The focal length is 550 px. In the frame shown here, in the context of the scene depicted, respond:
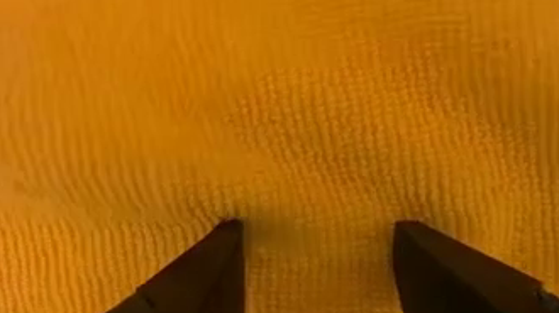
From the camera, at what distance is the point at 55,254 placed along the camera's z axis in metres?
0.111

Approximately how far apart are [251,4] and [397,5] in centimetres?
2.7

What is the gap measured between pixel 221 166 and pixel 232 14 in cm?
2.9

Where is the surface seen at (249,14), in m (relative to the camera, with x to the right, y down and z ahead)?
(-0.006, -0.026, 0.101)

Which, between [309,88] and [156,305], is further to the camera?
[309,88]

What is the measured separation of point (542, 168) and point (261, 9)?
0.063 metres

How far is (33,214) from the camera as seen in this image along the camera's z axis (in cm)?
10.8

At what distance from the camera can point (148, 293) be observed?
0.074 m

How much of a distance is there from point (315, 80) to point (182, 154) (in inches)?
1.15

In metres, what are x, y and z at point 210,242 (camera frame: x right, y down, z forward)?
(-0.012, 0.015, 0.094)

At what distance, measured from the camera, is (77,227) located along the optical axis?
0.358 feet

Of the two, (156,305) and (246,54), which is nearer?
(156,305)

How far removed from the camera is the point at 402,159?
10.6 centimetres

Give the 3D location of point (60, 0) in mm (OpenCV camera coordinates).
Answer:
(-40, -29, 100)

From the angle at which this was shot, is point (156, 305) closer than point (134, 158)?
Yes

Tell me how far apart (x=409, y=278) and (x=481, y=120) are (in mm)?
33

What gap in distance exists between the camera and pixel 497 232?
111 millimetres

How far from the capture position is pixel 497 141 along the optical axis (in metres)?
0.106

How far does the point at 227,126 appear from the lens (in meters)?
0.105

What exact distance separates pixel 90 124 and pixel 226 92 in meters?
0.027

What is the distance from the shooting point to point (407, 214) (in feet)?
0.358
